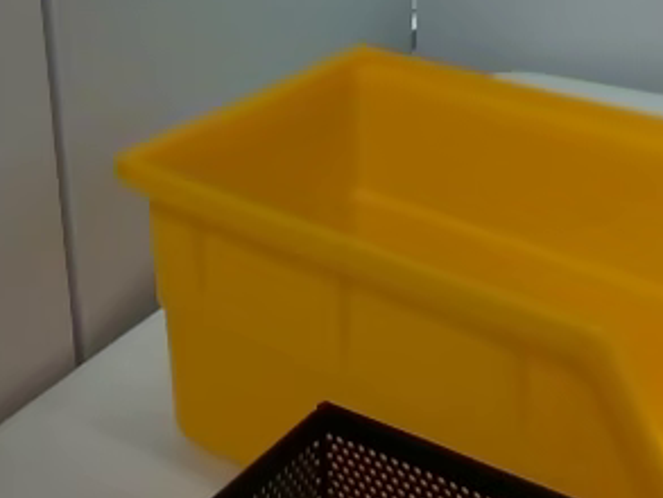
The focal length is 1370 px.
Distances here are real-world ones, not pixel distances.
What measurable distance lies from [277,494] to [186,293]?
14.3 centimetres

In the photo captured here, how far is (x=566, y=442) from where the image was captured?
0.390 metres

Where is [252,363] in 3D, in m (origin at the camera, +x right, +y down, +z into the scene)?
(-0.027, 0.039, 0.468)

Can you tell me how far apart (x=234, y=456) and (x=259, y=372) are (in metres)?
0.048

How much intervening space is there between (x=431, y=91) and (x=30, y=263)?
0.557ft

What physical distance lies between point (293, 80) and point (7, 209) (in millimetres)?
119

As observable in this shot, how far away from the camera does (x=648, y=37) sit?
2.714ft

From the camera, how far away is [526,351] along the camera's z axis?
0.385 m

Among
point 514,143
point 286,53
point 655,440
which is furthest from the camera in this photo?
point 286,53

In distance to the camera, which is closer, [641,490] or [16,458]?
[641,490]

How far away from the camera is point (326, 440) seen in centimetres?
35.7

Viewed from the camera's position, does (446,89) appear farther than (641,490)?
Yes

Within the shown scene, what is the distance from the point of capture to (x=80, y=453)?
51.7cm

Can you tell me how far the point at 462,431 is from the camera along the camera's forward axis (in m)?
0.417

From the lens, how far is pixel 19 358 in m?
0.545

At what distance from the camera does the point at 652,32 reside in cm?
82.5

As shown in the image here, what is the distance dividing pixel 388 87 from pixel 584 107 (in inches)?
3.21

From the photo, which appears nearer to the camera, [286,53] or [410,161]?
[410,161]

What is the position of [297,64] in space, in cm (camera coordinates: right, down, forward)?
(-1.8, -9.8, 72.7)

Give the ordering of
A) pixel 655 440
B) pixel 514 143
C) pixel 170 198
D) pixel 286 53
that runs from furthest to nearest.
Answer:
1. pixel 286 53
2. pixel 514 143
3. pixel 170 198
4. pixel 655 440

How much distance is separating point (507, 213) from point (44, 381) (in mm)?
198

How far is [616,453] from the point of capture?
1.242ft

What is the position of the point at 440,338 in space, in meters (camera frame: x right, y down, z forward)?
(0.031, 0.026, 0.404)
